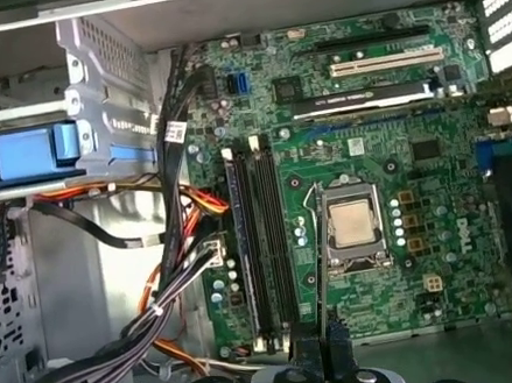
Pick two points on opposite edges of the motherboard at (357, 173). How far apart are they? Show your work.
Physical span ≈ 24.5 cm
Endpoints: (336, 21), (380, 338)
Apparent span = √((380 - 336)² + (338 - 21)²) = 320 px
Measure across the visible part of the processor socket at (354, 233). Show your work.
Physical span ≈ 6.5 cm
Endpoints: (347, 184), (360, 269)
Apparent span = √((360 - 347)² + (269 - 184)²) = 86 px
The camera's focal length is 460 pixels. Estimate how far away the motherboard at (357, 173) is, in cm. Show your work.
Distance from the camera = focal length × physical span / apparent span = 460 × 24.5 / 320 = 35.2 cm
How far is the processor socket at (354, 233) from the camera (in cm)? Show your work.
Distance from the camera = focal length × physical span / apparent span = 460 × 6.5 / 86 = 34.8 cm
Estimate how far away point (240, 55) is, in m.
0.360
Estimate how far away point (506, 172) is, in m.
0.288
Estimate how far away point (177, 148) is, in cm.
28.3
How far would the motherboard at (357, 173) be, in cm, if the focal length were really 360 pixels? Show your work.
Distance from the camera = focal length × physical span / apparent span = 360 × 24.5 / 320 = 27.6 cm
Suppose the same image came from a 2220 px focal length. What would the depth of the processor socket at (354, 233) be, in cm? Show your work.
Distance from the camera = focal length × physical span / apparent span = 2220 × 6.5 / 86 = 167.8 cm
